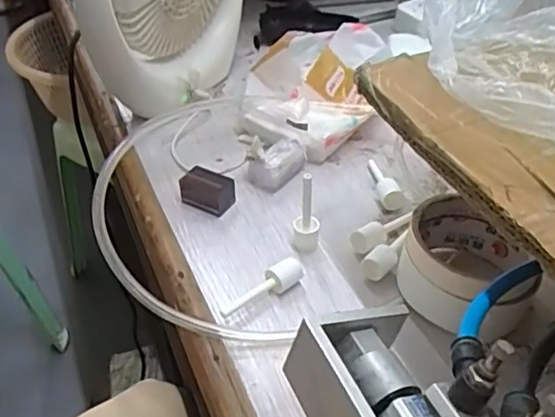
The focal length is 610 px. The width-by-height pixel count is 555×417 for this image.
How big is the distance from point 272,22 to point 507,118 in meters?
0.49

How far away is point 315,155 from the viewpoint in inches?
20.76

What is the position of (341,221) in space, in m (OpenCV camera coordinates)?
(0.051, 0.010, 0.481)

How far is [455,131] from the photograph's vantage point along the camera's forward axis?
1.063ft

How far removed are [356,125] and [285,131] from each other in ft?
0.22

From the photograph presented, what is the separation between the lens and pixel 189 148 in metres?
0.56

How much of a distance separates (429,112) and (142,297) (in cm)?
20.7

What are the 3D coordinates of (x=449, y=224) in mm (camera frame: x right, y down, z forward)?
(123, 11, 432)

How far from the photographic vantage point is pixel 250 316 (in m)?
0.41

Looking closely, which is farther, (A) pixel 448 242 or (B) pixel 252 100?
(B) pixel 252 100

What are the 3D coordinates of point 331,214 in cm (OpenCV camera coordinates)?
(4.3, 0.5, 48.9)

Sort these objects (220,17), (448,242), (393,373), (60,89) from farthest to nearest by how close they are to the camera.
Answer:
(60,89) > (220,17) > (448,242) > (393,373)

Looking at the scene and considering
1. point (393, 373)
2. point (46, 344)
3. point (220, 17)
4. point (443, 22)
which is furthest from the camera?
point (46, 344)

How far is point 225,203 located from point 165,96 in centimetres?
14.0

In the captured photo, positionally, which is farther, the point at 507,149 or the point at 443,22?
the point at 443,22

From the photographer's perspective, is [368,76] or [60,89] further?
[60,89]

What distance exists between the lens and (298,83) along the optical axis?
21.54 inches

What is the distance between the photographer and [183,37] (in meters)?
0.59

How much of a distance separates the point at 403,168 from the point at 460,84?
0.20 meters

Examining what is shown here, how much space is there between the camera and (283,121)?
1.725ft

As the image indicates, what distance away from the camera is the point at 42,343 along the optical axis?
4.300 feet

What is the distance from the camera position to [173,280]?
1.388 ft

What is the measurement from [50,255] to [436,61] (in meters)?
1.75
